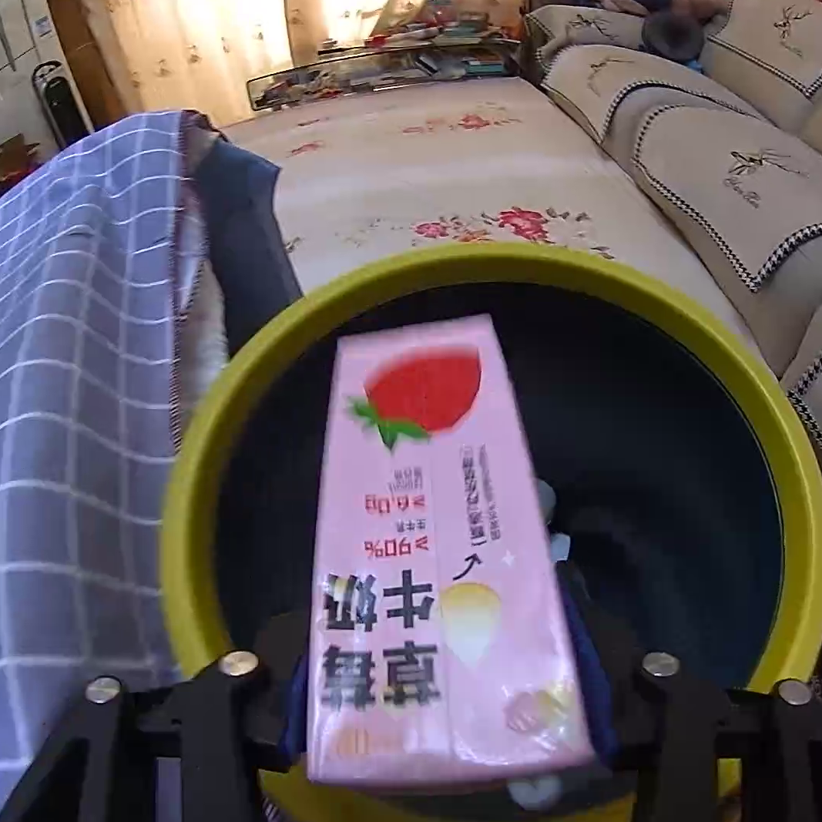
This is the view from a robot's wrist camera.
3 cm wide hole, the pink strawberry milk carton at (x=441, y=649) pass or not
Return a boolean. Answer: False
